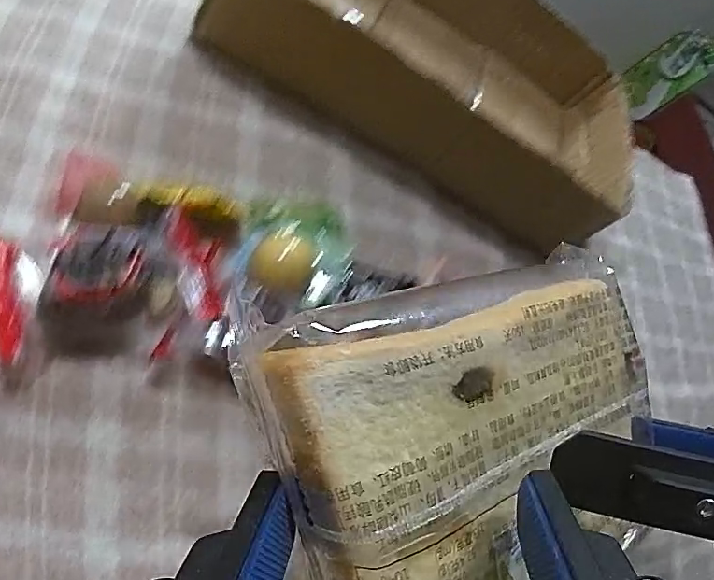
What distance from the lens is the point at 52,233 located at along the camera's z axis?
0.203 metres

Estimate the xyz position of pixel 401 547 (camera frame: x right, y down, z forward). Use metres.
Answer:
(0.008, 0.050, 0.104)

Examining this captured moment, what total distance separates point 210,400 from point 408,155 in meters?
0.167

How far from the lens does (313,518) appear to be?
103mm

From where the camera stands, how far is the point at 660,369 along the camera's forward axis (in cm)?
36.3

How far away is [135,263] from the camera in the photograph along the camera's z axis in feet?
0.595

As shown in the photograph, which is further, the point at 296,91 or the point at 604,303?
the point at 296,91

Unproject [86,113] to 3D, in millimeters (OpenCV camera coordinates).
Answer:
(-121, -80, 228)

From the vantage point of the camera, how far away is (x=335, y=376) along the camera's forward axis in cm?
10.6

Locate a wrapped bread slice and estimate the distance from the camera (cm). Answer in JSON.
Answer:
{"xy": [449, 407], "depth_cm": 11.7}

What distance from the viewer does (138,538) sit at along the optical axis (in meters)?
0.174

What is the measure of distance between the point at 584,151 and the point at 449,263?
0.499 ft

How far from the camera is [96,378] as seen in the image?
19.0 cm

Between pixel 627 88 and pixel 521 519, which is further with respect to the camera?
pixel 627 88

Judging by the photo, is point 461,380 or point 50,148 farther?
point 50,148

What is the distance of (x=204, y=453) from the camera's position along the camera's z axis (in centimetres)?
19.9

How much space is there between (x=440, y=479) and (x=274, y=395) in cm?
3.8

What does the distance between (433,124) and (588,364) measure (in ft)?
0.551
